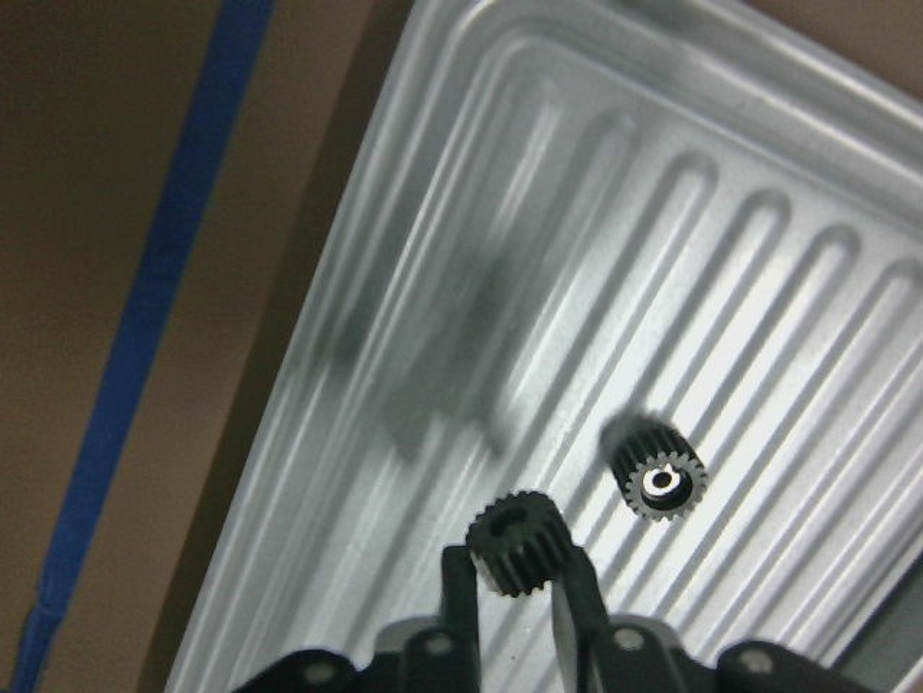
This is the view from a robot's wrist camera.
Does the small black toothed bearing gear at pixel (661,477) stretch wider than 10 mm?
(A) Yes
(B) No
(A) Yes

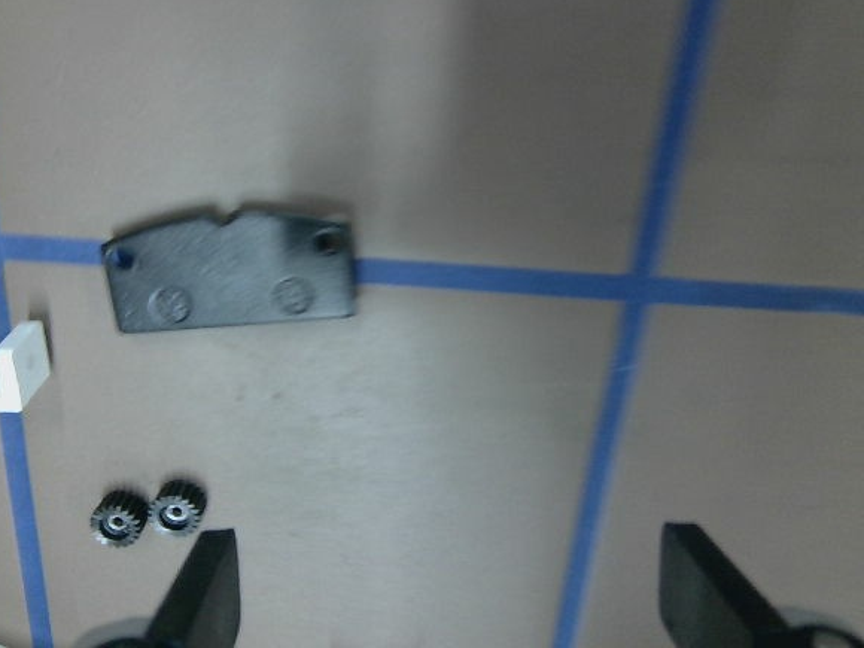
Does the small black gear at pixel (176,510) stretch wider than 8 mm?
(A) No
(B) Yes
(B) Yes

